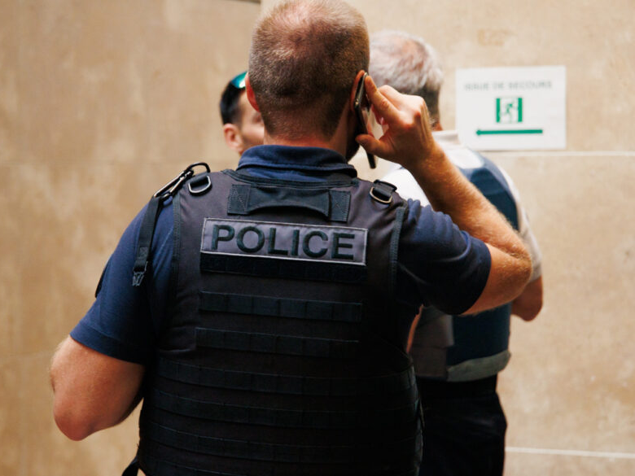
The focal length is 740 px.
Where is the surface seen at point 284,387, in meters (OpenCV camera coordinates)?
(-0.05, 0.22, 1.07)

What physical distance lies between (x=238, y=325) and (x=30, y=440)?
6.20 feet

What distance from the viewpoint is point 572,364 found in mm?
2907

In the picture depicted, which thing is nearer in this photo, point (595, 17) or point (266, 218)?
point (266, 218)

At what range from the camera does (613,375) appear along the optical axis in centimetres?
288

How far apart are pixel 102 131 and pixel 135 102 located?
7.5 inches

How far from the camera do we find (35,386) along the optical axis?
2.62 m

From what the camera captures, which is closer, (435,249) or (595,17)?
(435,249)

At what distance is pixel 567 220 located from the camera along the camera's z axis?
113 inches

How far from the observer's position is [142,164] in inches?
116

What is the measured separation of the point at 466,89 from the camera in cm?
288

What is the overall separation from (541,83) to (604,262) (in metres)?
0.72

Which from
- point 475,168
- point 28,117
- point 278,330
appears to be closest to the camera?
point 278,330

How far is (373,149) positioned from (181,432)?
0.52 m

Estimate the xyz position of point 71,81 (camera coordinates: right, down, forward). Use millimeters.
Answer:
(-902, -573, 2692)

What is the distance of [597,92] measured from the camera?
2.82 meters

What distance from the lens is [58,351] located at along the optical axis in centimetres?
110

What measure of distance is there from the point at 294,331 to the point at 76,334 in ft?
1.05

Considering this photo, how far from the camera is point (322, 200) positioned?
1.09 m

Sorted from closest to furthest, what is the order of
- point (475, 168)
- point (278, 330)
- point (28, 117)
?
point (278, 330) → point (475, 168) → point (28, 117)

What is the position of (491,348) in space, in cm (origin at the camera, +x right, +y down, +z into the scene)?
(43, 27, 184)

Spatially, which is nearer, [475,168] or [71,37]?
[475,168]

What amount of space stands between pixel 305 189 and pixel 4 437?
6.33 ft
